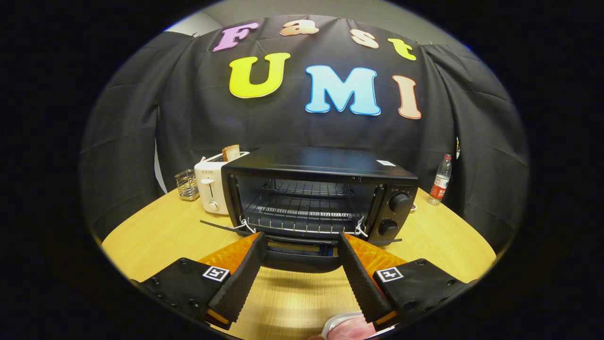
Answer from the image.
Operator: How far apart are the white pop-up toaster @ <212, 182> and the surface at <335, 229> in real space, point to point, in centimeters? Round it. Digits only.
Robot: 31
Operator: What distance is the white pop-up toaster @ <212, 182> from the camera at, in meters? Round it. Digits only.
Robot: 0.33
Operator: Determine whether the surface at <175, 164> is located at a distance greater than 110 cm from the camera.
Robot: No
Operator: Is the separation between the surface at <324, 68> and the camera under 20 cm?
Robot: No
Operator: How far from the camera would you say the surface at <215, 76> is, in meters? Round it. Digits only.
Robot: 0.54
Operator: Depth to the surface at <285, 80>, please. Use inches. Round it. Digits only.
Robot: 23
